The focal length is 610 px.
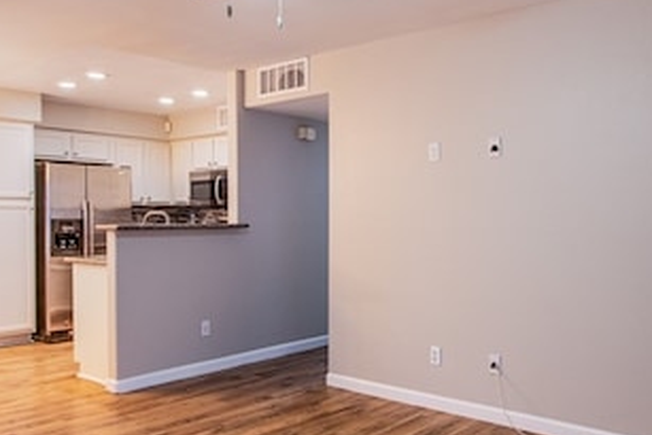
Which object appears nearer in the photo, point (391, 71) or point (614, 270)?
point (614, 270)

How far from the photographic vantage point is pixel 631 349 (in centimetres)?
322

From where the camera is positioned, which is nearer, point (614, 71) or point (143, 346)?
point (614, 71)

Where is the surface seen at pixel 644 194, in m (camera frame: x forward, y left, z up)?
(3.17, -1.66, 0.12)

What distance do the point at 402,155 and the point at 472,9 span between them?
1.04 m

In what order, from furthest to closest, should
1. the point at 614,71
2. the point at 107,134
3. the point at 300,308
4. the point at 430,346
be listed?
the point at 107,134
the point at 300,308
the point at 430,346
the point at 614,71

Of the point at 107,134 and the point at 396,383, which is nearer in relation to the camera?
the point at 396,383

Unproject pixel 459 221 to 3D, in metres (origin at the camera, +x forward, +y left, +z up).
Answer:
(3.87, -0.85, -0.03)

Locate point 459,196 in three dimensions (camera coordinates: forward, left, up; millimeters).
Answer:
(3861, -850, 134)

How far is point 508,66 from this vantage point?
12.0ft

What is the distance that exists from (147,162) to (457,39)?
4.79m

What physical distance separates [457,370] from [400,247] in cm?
89

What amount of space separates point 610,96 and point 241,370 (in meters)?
3.43

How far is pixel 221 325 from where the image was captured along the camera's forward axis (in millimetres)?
5077

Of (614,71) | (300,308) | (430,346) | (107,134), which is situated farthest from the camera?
(107,134)

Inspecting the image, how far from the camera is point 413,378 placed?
4.13 m

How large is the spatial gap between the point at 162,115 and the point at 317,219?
9.80 feet

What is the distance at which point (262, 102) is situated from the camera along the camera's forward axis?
16.7ft

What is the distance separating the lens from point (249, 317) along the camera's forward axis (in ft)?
17.3

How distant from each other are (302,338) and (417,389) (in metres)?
1.87

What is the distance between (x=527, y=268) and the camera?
358cm

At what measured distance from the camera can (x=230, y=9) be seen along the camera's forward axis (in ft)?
11.2

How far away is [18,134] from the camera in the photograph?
613 centimetres
